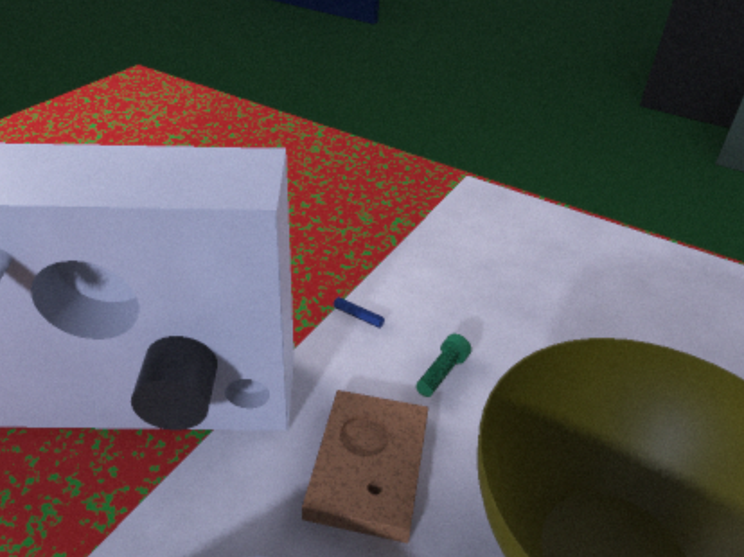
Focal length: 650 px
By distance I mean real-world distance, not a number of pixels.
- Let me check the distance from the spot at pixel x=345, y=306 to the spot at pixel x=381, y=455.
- 0.11 metres
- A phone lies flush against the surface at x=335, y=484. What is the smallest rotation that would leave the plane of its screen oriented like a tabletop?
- 0°
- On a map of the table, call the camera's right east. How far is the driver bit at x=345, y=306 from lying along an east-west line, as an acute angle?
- 31°
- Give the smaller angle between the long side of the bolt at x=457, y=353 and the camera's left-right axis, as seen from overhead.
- 57°
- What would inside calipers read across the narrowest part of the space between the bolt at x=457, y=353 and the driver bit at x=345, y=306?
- 0.04 metres
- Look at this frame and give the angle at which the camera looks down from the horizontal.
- 40°
